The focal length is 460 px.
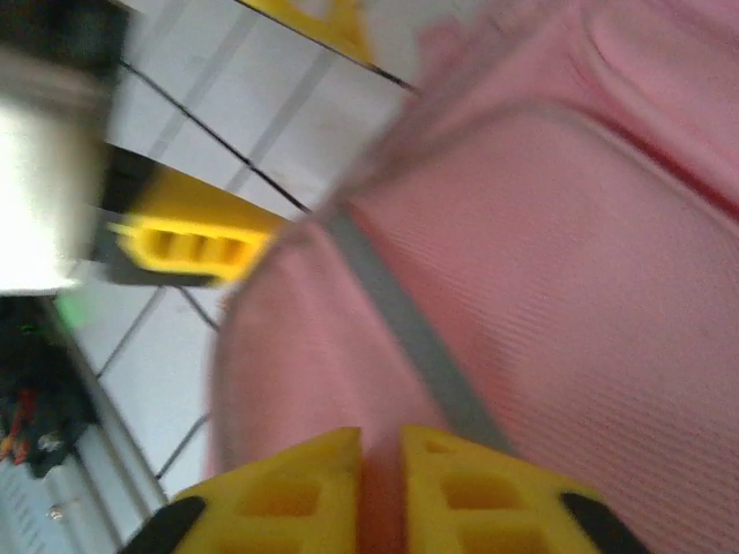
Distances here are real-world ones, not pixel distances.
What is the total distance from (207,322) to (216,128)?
0.495ft

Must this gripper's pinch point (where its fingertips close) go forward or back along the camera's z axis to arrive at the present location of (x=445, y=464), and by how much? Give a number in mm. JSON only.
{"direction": "back", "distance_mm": 21}

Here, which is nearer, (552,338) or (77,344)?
(552,338)

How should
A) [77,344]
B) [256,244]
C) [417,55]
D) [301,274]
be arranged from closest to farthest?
[301,274]
[256,244]
[417,55]
[77,344]

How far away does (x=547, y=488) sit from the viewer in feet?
0.211

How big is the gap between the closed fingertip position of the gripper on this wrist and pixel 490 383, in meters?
0.038

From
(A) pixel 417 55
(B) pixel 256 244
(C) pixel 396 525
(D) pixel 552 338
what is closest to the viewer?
(C) pixel 396 525

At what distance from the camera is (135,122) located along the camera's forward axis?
39.8cm

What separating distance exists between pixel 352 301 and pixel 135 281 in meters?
0.079

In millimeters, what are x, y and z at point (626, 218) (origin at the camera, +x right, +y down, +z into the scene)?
(72, -18, 126)

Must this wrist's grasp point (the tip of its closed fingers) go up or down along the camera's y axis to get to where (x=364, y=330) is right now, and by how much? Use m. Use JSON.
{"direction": "up", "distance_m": 0.021}

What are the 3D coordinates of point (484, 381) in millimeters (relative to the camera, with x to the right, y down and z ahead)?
(30, 26, 117)

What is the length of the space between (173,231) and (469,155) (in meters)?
0.104

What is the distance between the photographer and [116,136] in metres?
0.407

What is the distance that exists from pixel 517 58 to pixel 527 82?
12 mm

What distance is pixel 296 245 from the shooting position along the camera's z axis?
0.481ft

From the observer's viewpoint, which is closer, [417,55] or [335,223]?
[335,223]

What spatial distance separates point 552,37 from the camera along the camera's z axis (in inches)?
6.42

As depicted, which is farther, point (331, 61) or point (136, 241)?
point (331, 61)

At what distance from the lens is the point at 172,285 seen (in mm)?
163

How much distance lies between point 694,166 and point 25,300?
48.5 centimetres

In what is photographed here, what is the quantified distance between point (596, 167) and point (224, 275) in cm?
13.2

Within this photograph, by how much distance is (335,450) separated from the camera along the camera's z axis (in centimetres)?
7.9

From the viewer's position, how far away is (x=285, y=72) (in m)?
0.328

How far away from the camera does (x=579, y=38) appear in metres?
0.157

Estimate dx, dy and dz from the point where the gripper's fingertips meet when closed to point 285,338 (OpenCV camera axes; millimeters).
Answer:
(-26, -18, 39)

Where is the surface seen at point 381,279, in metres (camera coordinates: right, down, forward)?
(0.004, -0.001, 0.132)
